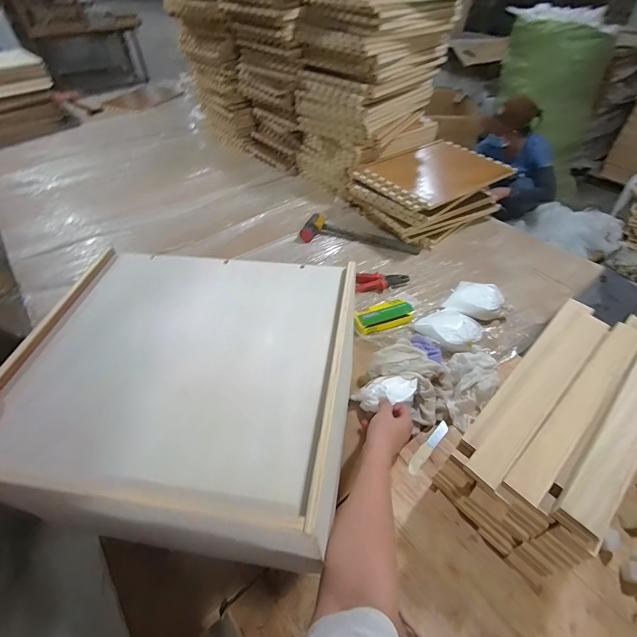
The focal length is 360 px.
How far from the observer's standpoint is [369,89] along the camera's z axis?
3.214ft

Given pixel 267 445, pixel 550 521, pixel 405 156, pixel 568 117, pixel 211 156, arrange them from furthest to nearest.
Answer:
pixel 568 117, pixel 211 156, pixel 405 156, pixel 550 521, pixel 267 445

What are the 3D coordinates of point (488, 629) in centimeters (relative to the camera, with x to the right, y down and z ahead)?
(21.4, 39.1, 45.3)

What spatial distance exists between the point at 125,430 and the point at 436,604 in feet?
1.471

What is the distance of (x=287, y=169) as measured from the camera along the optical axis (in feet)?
4.329

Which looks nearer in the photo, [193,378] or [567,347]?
[193,378]

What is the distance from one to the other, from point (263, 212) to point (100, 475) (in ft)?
3.079

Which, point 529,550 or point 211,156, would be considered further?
point 211,156

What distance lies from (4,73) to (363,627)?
202.8 centimetres

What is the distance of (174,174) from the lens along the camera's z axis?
1.504 metres

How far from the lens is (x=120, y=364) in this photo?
430 mm

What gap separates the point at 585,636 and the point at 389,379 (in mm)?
413

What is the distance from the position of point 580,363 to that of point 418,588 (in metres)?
0.389

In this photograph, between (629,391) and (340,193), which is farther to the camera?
(340,193)

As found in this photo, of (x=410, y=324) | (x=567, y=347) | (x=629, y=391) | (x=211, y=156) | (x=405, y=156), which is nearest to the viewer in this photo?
(x=629, y=391)

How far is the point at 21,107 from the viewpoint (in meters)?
1.516

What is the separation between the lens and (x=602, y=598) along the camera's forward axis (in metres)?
0.463

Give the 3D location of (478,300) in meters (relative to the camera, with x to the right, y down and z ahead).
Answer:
(0.351, -0.041, 0.792)

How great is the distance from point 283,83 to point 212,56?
332 millimetres

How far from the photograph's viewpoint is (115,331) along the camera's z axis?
0.459m

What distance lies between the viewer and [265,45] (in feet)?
3.621

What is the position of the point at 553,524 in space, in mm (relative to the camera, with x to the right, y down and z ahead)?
(272, 239, 419)

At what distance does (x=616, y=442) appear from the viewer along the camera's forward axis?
0.436 metres
